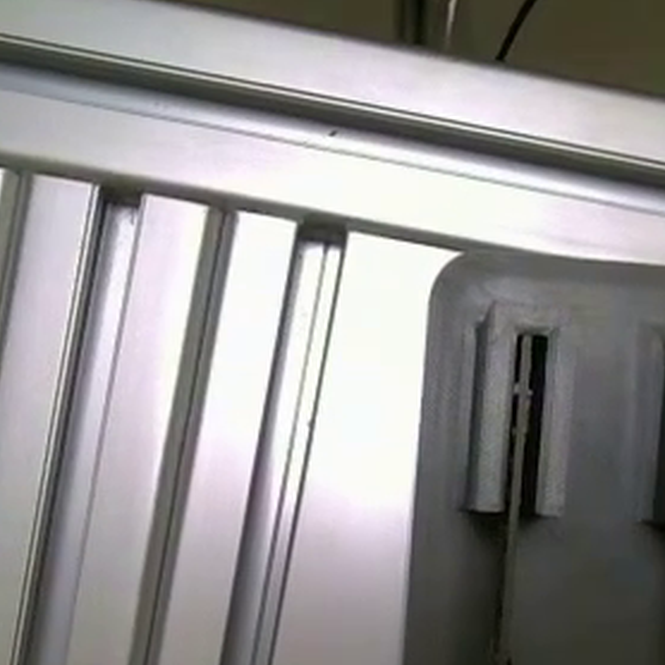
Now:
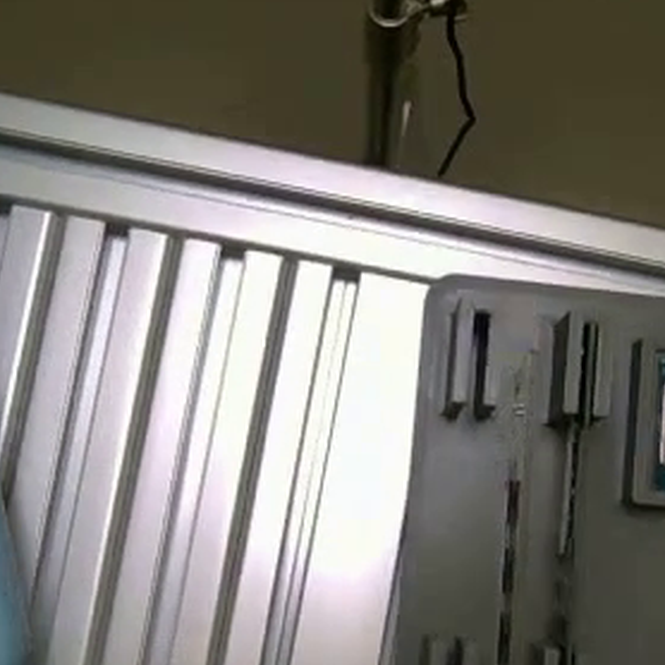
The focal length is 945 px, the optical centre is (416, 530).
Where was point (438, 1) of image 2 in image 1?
out of view
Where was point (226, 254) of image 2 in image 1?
[107, 204]
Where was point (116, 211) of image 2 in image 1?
out of view
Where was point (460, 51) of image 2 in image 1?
out of view
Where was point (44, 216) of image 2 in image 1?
out of view
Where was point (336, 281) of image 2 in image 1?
[298, 249]
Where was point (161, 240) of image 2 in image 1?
out of view
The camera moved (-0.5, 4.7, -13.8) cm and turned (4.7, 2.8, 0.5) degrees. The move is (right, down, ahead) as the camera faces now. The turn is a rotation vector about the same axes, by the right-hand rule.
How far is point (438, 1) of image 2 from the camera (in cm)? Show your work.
In image 1: out of view, so can't triangulate
Depth ≈ 52.7 cm
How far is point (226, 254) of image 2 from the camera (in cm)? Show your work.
In image 1: (107, 204)
Lens distortion: small
Corrected for the turn = (107, 204) rotated by (-4.7, -2.8, -0.5) degrees = (61, 287)
Parallax in x = 61 − 226 = -165 px
Pixels from centre = 61 − 416 = -355 px
Depth = (focal length × move right − pixels from centre × move ahead) ÷ parallax = (945 × (-0.5) − (-355) × (-13.8)) ÷ (-165) = (-472.5 − 4899) ÷ (-165) = -5371.5 ÷ (-165) = 32.6 cm
